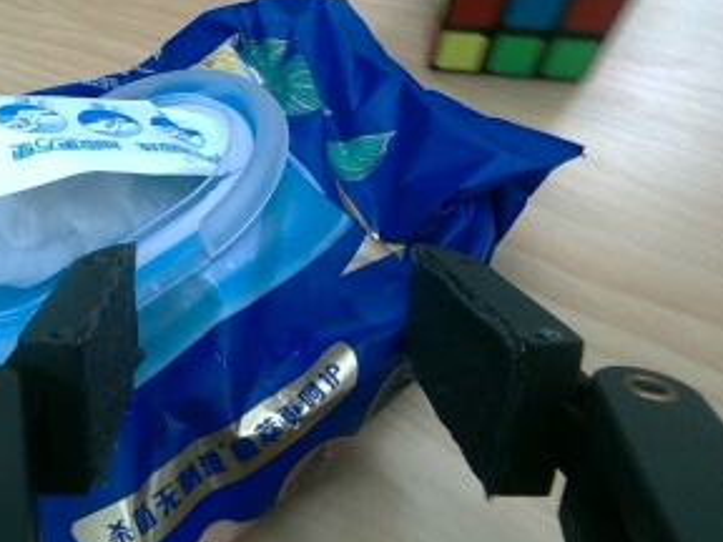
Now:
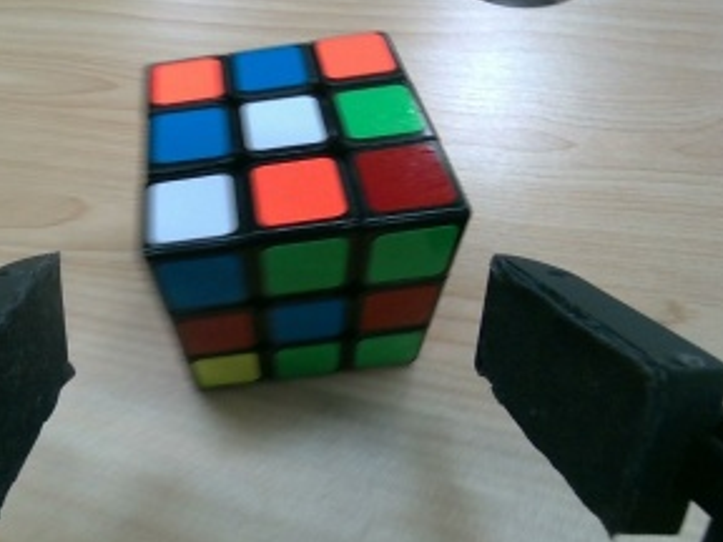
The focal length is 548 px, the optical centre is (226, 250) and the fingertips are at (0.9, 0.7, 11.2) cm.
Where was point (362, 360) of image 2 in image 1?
[549, 66]
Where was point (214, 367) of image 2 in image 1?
[455, 44]
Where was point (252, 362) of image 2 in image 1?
[480, 47]
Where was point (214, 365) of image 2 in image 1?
[456, 41]
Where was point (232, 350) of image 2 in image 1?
[475, 27]
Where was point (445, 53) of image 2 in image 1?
out of view
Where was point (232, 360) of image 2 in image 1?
[469, 39]
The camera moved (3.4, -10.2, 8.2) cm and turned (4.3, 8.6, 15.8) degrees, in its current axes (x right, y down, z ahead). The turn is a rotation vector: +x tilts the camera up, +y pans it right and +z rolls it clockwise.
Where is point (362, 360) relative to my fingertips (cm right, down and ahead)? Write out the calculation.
In image 1: (549, 66)
Lens distortion: small
Without the rotation = (549, 66) rotated by (-4.3, -8.6, -15.8) degrees = (391, 58)
Parallax in y = 58 - 360 = -302 px
Pixels from centre = 58 - 250 = -192 px
Depth = (focal length * move down - pixels from centre * move ahead) / parallax = (548 * (-10.2) - (-192) * 8.2) / (-302) = (-5589.6 - (-1574.4)) / (-302) = -4015.2 / (-302) = 13.3 cm
Right of the camera = (x - centre x) * depth / focal length = (362 - 226) * 13.3 / 548 = 3.3 cm
Down from the camera = (y - centre y) * depth / focal length = (360 - 250) * 13.3 / 548 = 2.7 cm
From the fingertips = (right, down, depth) - fingertips = (3.3, 2.7, 13.3) - (0.9, 0.7, 11.2) = (2.4, 2.0, 2.1) cm
Between the fingers? no
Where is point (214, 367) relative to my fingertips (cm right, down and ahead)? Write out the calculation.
In image 1: (455, 44)
Lens distortion: small
Without the rotation = (455, 44) rotated by (-4.3, -8.6, -15.8) degrees = (306, 57)
Parallax in y = 57 - 367 = -310 px
Pixels from centre = 57 - 250 = -193 px
Depth = (focal length * move down - pixels from centre * move ahead) / parallax = (548 * (-10.2) - (-193) * 8.2) / (-310) = (-5589.6 - (-1582.6)) / (-310) = -4007 / (-310) = 12.9 cm
Right of the camera = (x - centre x) * depth / focal length = (214 - 226) * 12.9 / 548 = -0.3 cm
Down from the camera = (y - centre y) * depth / focal length = (367 - 250) * 12.9 / 548 = 2.8 cm
From the fingertips = (right, down, depth) - fingertips = (-0.3, 2.8, 12.9) - (0.9, 0.7, 11.2) = (-1.2, 2.1, 1.7) cm
Between the fingers? no
